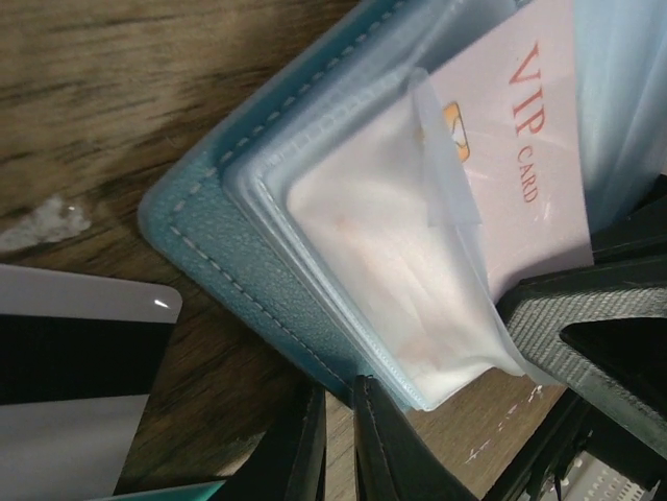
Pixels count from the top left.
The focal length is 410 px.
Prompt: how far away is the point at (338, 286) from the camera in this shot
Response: 7.7 centimetres

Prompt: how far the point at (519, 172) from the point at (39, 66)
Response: 7.8 centimetres

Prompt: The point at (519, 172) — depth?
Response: 8.2 centimetres

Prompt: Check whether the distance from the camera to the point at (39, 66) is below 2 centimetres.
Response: No

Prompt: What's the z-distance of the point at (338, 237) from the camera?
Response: 7.1 centimetres

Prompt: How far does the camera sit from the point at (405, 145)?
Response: 6.8 centimetres

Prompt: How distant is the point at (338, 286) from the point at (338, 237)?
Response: 1.1 centimetres

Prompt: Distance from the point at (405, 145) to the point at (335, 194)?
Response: 1.5 centimetres

